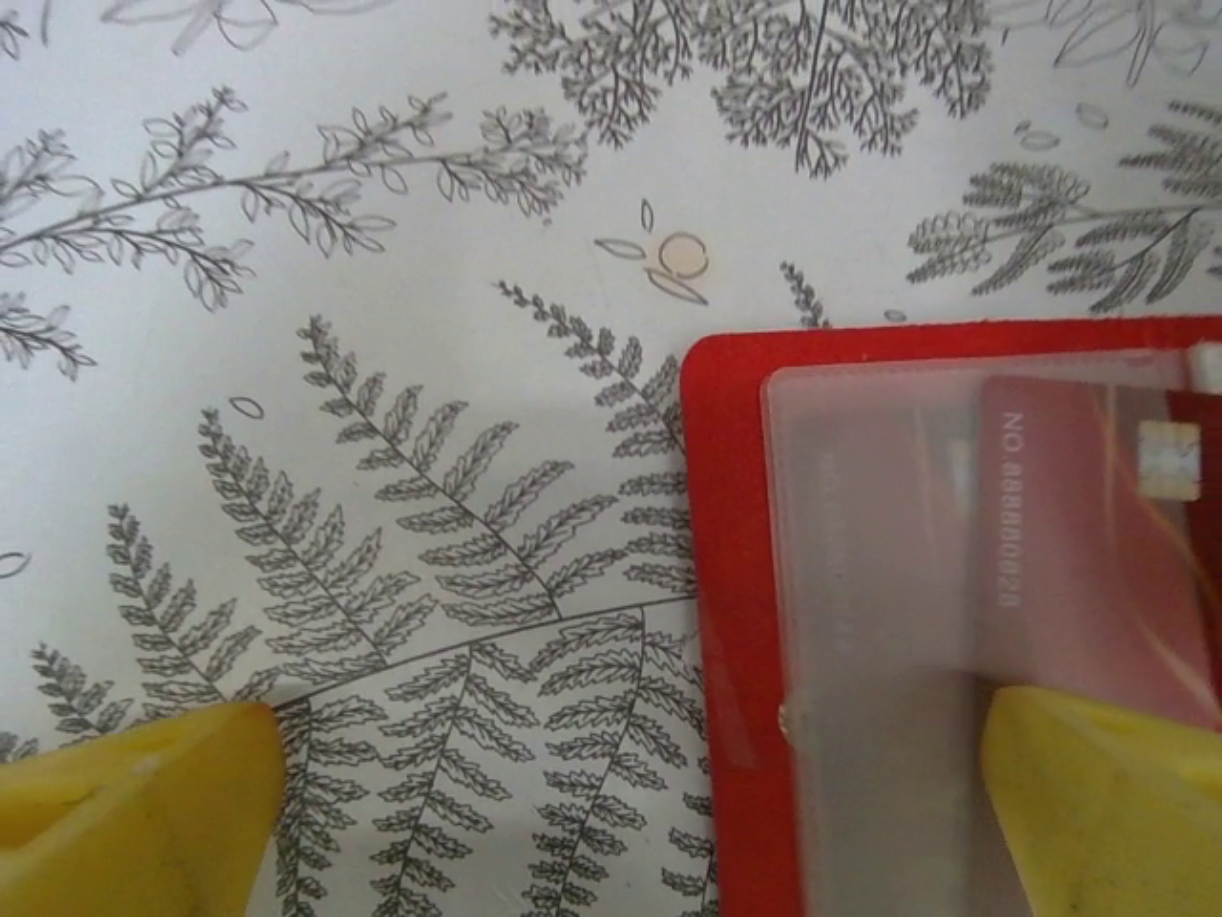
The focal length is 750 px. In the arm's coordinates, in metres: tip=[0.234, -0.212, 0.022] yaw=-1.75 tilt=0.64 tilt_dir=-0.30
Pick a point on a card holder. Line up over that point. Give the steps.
Card holder: at (736, 633)
Spot straight below the gripper: (625, 719)
Gap right in the image ≈ 0.016 m
Gap up in the image ≈ 0.012 m
Image right, in the arm's axes = (cos(yaw), sin(yaw)) = (cos(-1.75), sin(-1.75)) = (-0.178, -0.984)
Image up, in the arm's axes = (-sin(yaw), cos(yaw)) = (0.984, -0.178)
Move = gap right · image right + gap up · image up = 0.016 · (-0.178, -0.984) + 0.012 · (0.984, -0.178) = (0.009, -0.018) m
Goal = tip + move = (0.234, -0.212) + (0.009, -0.018) = (0.243, -0.230) m
Distance to move = √(0.009² + (-0.018)²) = 0.02012 m
Lined up to begin with (within 0.02 m)? 0.02012 ≥ 0.02, so no
